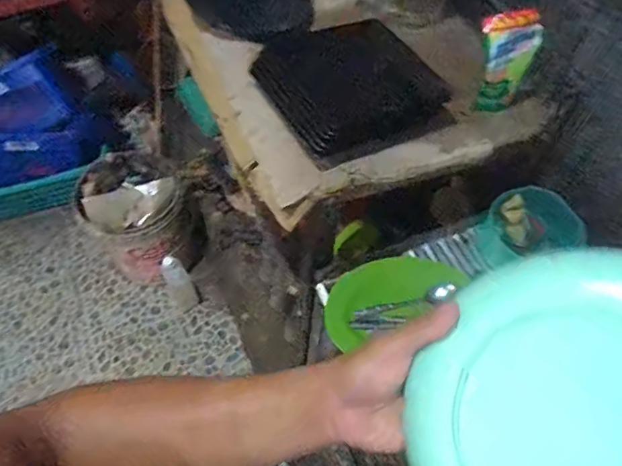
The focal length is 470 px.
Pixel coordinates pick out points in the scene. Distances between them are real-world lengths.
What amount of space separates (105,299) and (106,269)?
126 mm

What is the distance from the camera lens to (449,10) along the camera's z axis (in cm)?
81.7

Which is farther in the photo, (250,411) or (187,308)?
(187,308)

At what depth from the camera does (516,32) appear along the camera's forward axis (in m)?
0.633

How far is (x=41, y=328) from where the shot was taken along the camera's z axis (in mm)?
1517

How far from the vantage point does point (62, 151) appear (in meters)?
1.674

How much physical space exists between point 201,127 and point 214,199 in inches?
9.81

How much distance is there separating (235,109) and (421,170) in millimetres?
275

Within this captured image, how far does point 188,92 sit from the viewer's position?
1500mm

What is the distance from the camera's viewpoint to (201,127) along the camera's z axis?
5.225 ft

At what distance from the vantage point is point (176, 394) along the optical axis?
1.248 feet

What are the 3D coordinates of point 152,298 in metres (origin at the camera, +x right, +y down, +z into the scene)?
(-0.525, 0.216, 1.551)

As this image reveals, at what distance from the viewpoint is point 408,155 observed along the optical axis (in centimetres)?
64.9

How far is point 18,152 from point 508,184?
1.582 m

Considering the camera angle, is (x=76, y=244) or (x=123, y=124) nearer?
(x=76, y=244)

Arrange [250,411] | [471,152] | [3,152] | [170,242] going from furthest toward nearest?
[3,152] > [170,242] > [471,152] > [250,411]

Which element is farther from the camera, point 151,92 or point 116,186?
point 151,92

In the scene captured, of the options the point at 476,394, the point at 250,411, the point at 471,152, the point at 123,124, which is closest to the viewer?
the point at 476,394

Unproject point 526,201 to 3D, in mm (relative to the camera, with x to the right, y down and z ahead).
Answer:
(349, -50, 759)

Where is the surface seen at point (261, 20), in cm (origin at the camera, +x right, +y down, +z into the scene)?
(-8.5, -36.6, 80.9)

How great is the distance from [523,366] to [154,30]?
1.833 meters

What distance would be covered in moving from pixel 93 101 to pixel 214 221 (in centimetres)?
72.3

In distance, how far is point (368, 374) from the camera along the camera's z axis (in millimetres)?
353
